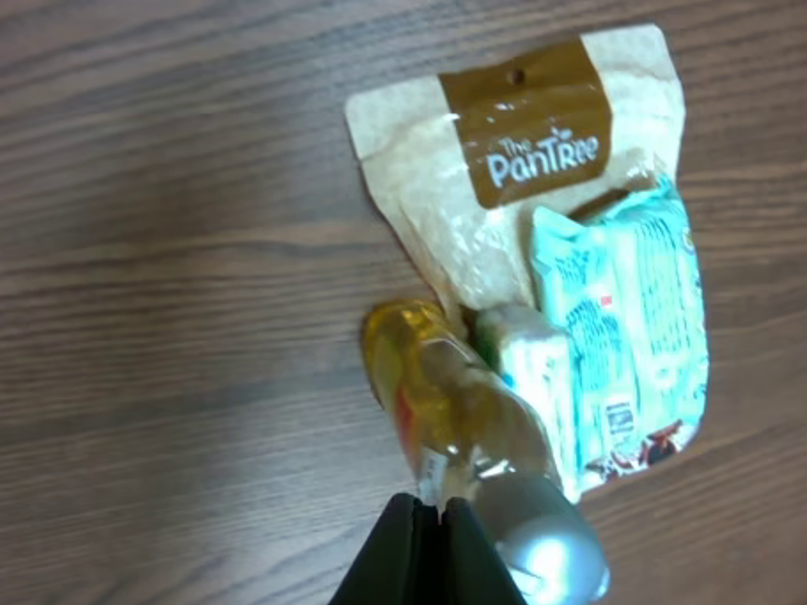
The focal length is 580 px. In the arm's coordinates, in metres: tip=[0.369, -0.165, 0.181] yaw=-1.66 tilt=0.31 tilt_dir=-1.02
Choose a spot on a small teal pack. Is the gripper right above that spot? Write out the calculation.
Small teal pack: at (614, 263)
Going straight down, the gripper lands at: (326, 287)
Error right in the picture ≈ 0.119 m
Error up in the picture ≈ 0.016 m
Picture right, in the arm's axes = (cos(yaw), sin(yaw)) = (cos(-1.66), sin(-1.66)) = (-0.089, -0.996)
Picture up, in the arm's axes = (-sin(yaw), cos(yaw)) = (0.996, -0.089)
Move = error right × picture right + error up × picture up = 0.119 × (-0.089, -0.996) + 0.016 × (0.996, -0.089) = (0.005, -0.120) m
New position = tip + move = (0.369, -0.165) + (0.005, -0.120) = (0.374, -0.285) m
Distance to move = √(0.005² + (-0.120)²) = 0.120 m
Lined up (within 0.02 m)? 0.120 ≥ 0.02, so no
